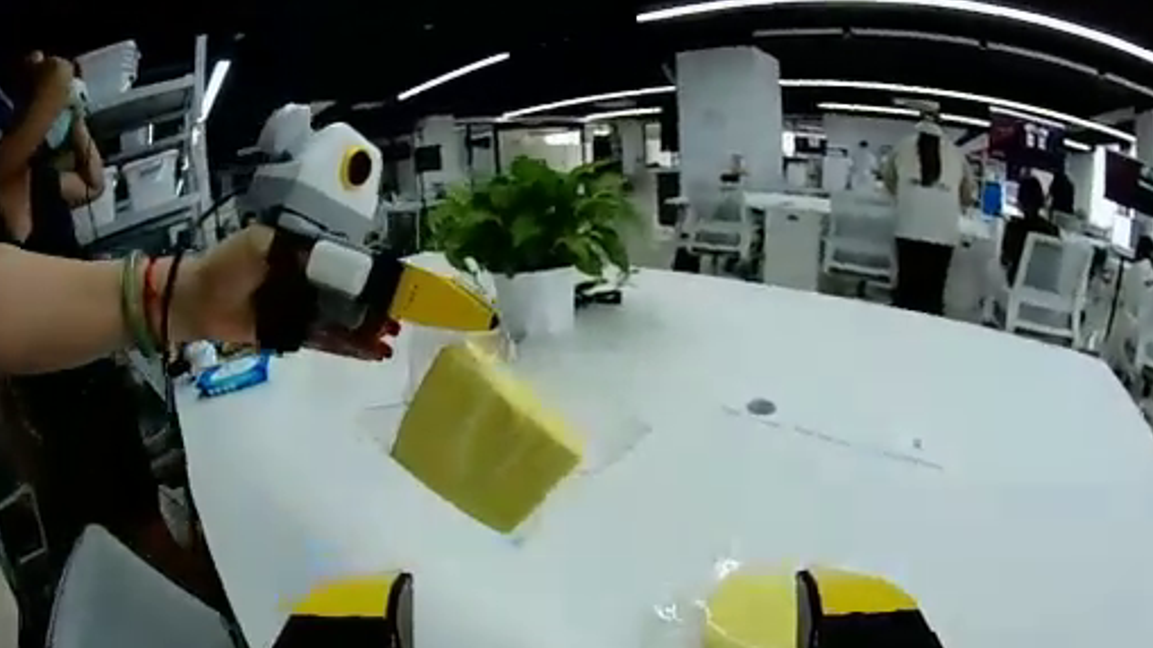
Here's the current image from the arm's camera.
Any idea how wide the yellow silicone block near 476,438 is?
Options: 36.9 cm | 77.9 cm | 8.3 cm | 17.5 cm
8.3 cm
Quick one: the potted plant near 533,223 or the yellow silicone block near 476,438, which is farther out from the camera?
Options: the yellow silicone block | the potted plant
the potted plant
